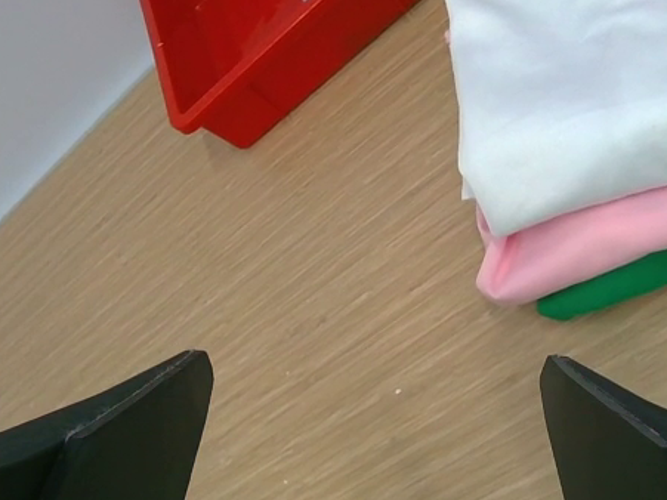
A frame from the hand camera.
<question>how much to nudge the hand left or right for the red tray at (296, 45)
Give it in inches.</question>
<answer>2.8 in to the left.</answer>
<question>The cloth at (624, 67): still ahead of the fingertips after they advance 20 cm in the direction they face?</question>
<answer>No.</answer>
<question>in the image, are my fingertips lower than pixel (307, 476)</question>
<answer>No.</answer>
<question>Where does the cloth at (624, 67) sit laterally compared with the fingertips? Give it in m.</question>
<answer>0.113 m to the right.</answer>
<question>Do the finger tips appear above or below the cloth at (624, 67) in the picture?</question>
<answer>Below.</answer>
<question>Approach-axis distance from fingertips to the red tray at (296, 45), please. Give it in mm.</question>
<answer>386 mm.</answer>
